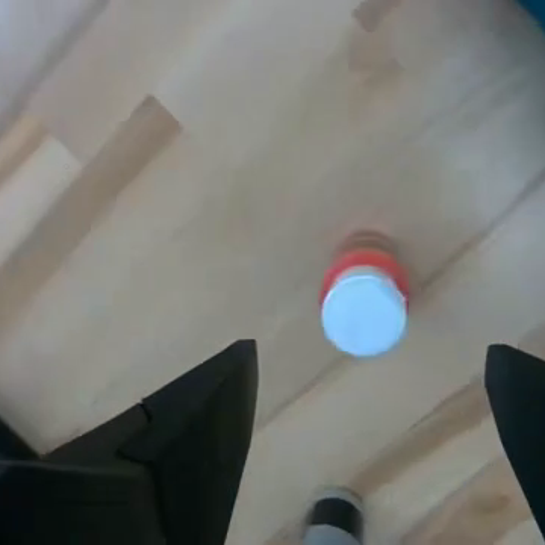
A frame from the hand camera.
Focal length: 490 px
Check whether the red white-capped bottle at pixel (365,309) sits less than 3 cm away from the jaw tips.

No

